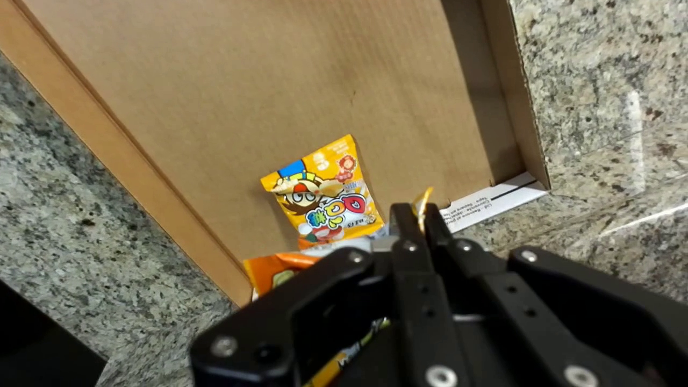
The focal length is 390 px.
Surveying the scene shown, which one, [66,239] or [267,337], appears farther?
[66,239]

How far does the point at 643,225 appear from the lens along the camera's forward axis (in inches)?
11.56

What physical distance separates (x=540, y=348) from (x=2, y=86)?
42.0 centimetres

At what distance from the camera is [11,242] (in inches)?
15.46

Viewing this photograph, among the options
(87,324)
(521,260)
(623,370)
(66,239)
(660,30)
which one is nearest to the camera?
(623,370)

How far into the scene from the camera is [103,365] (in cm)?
49.3

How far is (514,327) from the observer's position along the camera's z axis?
8.6 cm

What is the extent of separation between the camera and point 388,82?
0.34m

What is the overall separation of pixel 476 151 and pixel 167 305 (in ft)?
1.23

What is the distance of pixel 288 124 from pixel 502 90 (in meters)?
0.19

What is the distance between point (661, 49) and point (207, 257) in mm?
453

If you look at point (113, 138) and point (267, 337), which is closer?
point (267, 337)

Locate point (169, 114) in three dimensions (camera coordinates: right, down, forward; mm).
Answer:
(-151, -68, 336)

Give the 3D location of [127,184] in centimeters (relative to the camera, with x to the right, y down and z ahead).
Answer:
(-18.3, -0.9, 32.8)

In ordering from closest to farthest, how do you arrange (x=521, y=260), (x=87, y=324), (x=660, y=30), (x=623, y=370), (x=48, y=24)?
(x=623, y=370)
(x=521, y=260)
(x=48, y=24)
(x=660, y=30)
(x=87, y=324)

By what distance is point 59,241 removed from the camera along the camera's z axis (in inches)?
15.59

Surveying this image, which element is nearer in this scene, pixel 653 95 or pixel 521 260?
pixel 521 260

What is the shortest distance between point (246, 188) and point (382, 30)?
188 millimetres

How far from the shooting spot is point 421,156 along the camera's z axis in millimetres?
378

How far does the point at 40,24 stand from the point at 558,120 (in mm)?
436

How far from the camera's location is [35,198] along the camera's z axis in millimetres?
371

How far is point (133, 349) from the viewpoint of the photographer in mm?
462

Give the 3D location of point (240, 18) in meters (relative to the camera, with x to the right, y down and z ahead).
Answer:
(-0.082, -0.136, 0.304)
